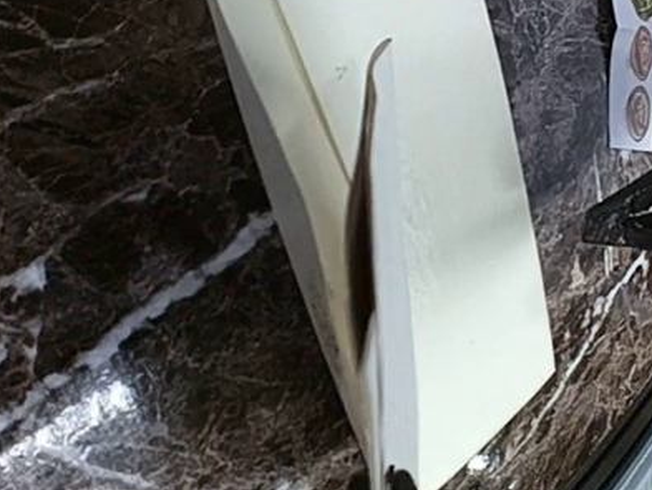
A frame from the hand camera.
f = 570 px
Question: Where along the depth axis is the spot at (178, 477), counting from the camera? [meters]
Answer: ~0.146 m

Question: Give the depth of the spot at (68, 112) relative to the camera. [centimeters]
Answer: ~11.9 cm

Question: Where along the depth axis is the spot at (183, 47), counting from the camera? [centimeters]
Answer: ~13.2 cm

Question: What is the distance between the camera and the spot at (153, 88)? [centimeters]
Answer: ~13.0 cm

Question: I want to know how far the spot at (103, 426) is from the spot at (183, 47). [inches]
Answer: ~3.8 in

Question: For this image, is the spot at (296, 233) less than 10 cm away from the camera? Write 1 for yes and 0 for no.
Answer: 0

